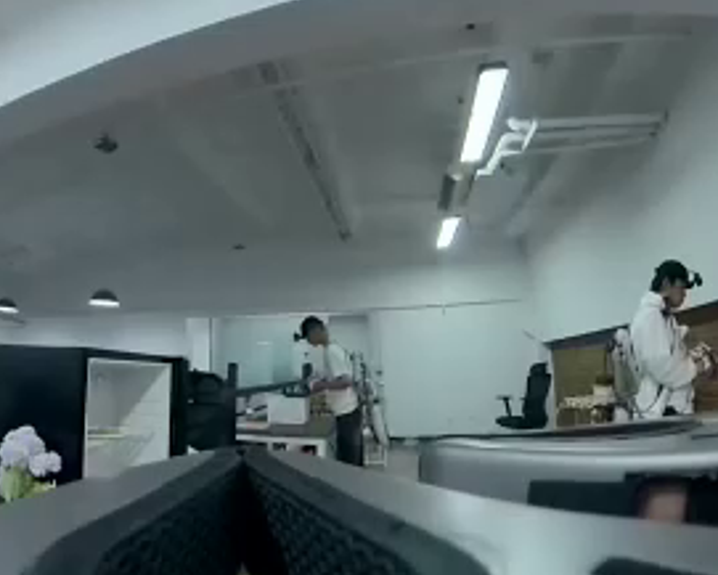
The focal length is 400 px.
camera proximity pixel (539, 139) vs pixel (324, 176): Pixel (539, 139)
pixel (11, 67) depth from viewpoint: 3 ft
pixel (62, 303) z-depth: 14 ft
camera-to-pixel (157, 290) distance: 15 ft
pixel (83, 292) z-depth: 14 ft
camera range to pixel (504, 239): 19 ft
